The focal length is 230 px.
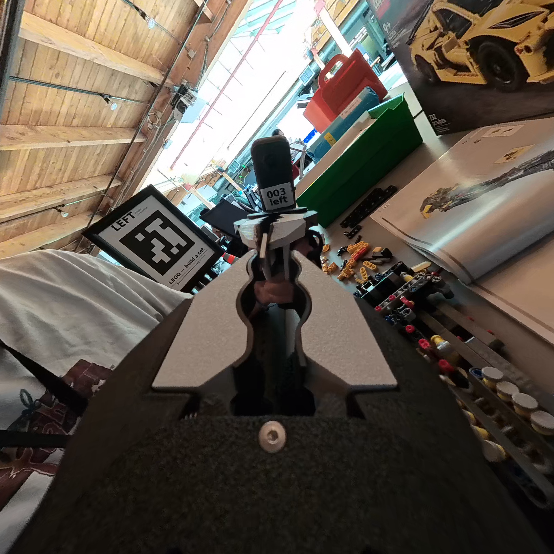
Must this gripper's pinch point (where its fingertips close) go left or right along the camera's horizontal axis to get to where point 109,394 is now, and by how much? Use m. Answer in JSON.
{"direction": "left", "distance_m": 0.043}

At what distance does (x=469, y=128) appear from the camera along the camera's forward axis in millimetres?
371

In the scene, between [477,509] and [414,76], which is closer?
[477,509]

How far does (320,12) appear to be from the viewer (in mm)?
4495

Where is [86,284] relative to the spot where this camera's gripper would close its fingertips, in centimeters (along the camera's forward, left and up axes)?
(22.9, 31.1, -2.8)

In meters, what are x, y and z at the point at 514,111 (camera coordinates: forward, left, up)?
(0.295, -0.301, 0.210)

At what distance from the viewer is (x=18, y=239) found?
3.987m

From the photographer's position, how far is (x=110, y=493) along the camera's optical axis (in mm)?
42

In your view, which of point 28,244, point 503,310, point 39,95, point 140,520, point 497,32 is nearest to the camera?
point 140,520

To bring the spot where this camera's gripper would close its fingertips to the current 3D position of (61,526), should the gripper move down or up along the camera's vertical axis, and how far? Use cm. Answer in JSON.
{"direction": "down", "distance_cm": 5.7}

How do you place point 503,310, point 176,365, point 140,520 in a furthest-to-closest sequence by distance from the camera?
point 503,310 → point 176,365 → point 140,520

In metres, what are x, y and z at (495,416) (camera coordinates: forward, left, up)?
(0.120, -0.113, -0.072)

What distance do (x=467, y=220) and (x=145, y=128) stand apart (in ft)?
19.339

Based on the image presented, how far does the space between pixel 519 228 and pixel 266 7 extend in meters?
6.679

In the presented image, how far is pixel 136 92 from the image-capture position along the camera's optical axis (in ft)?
13.216

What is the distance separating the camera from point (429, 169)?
0.385 metres

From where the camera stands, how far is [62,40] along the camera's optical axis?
7.811 ft

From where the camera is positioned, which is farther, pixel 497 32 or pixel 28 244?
pixel 28 244

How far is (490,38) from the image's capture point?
10.23 inches

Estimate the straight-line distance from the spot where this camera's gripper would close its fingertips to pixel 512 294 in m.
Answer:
0.175

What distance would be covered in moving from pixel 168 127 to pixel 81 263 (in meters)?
5.316

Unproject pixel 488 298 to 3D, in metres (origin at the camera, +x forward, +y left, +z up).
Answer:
(0.178, -0.163, -0.016)

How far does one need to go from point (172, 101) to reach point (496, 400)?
5478 mm

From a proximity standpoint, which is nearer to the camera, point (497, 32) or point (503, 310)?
point (503, 310)

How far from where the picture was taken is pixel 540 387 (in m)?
0.124

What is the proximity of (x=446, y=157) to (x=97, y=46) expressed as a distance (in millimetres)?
4391

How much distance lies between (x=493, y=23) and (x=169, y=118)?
17.588 ft
